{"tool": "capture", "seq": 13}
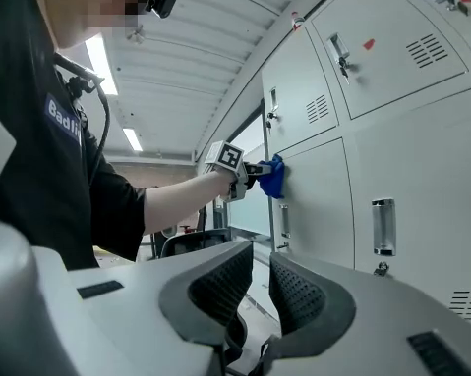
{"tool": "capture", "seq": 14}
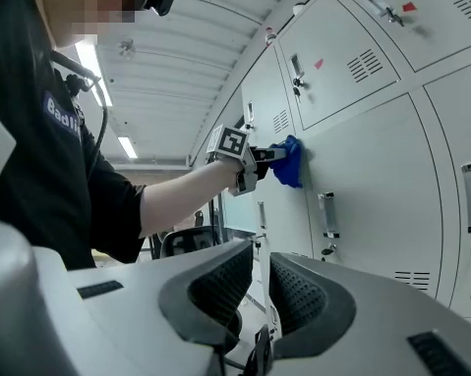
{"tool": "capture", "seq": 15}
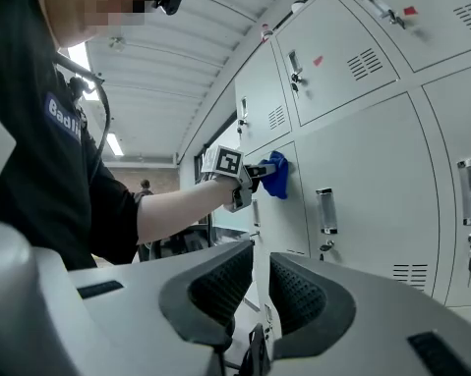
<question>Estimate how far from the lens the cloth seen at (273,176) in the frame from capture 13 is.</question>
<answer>Looks like 460 mm.</answer>
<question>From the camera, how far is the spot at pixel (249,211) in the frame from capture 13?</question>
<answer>Looks like 2239 mm.</answer>
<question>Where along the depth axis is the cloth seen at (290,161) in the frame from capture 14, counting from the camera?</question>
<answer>374 mm or so.</answer>
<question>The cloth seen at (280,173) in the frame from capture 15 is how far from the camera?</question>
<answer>Approximately 412 mm.</answer>
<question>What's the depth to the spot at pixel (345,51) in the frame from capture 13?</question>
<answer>Its depth is about 211 mm.</answer>
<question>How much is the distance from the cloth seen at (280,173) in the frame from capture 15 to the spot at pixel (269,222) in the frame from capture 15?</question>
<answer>Roughly 190 mm in a straight line.</answer>
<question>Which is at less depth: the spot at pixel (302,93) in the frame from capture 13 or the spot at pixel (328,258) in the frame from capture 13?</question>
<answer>The spot at pixel (328,258) in the frame from capture 13.</answer>
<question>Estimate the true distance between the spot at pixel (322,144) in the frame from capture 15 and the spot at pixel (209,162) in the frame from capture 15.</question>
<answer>Close to 279 mm.</answer>
